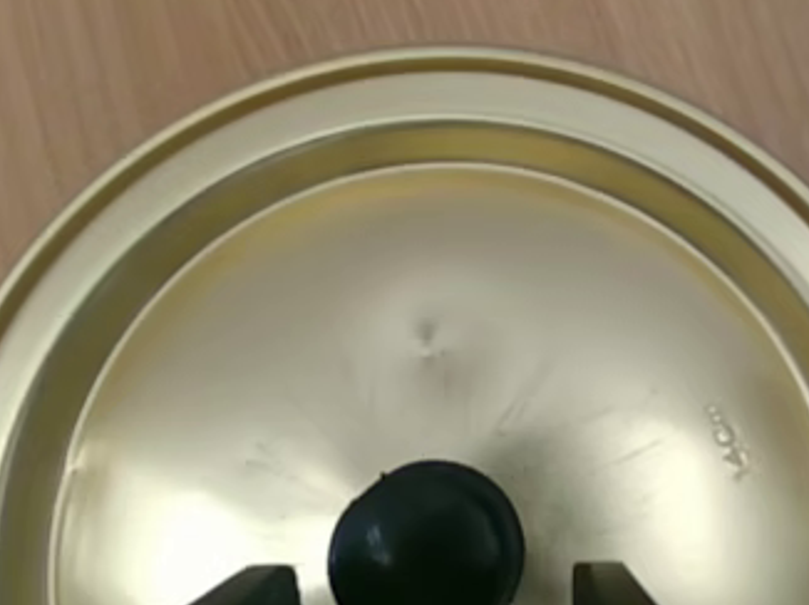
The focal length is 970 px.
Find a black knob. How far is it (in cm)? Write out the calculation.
Location: (428, 549)
Endpoints: (339, 599), (514, 511)
Span in pixels = sqrt((514 - 339)**2 + (599 - 511)**2) = 196 px
Physical span ~ 2.7 cm
Depth = focal length * physical span / span in pixels = 970 * 2.7 / 196 = 13.4 cm
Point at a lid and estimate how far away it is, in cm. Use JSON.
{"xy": [505, 269], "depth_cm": 16.2}
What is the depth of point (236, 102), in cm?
16.1
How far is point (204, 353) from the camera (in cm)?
15.9
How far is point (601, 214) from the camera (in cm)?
16.2
